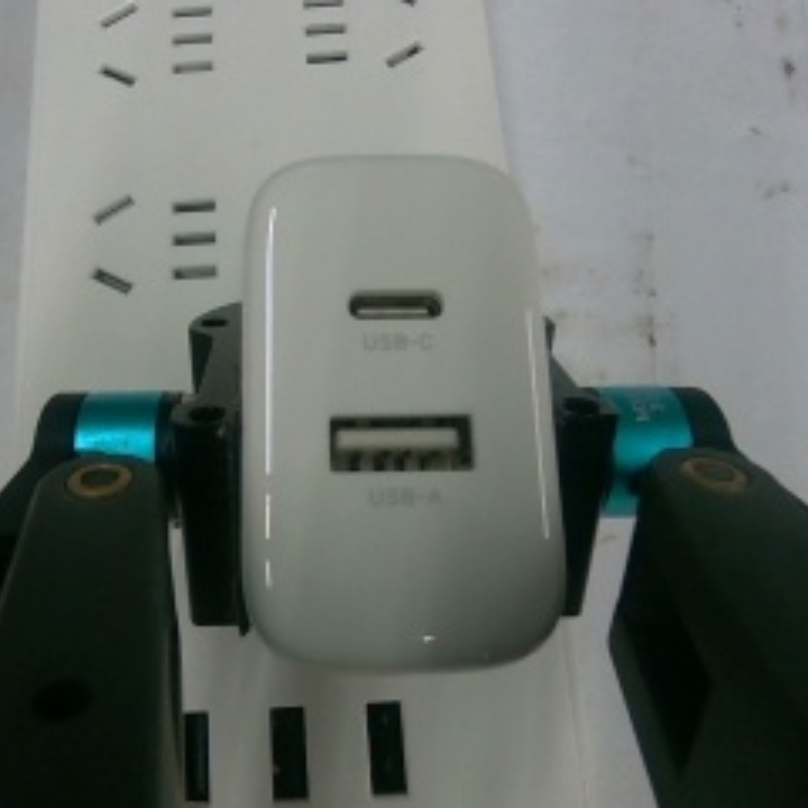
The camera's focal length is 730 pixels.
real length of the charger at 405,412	2 inches
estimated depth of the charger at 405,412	3 inches
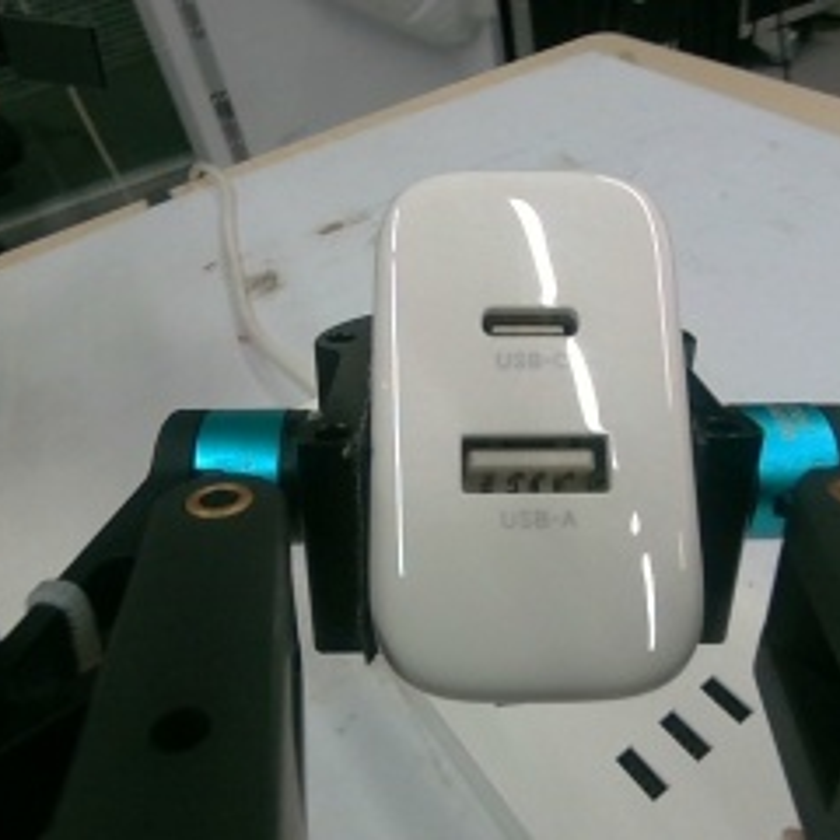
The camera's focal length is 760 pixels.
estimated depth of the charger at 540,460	3 inches
